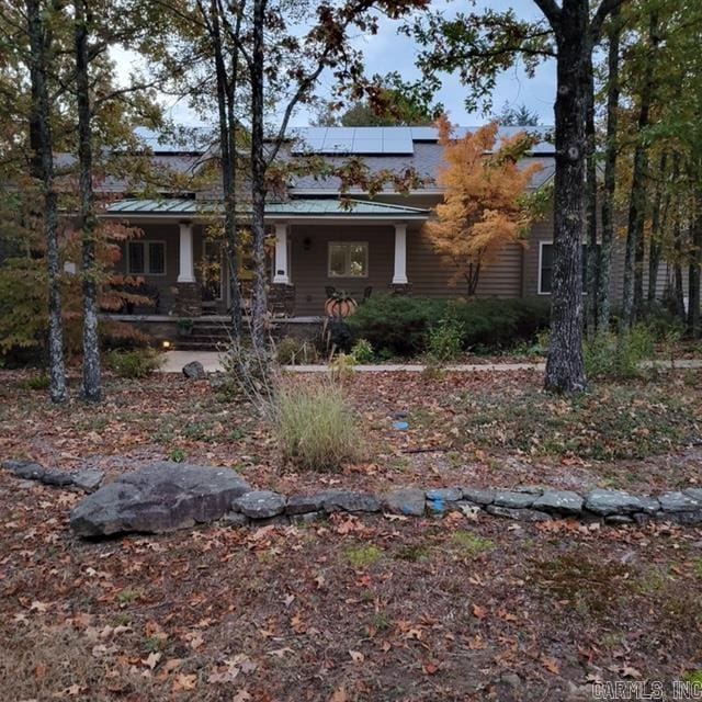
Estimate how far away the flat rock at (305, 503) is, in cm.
362.5
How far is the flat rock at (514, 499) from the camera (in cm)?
368.9
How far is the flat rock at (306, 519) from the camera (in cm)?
359.2
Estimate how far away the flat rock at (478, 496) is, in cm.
374.0
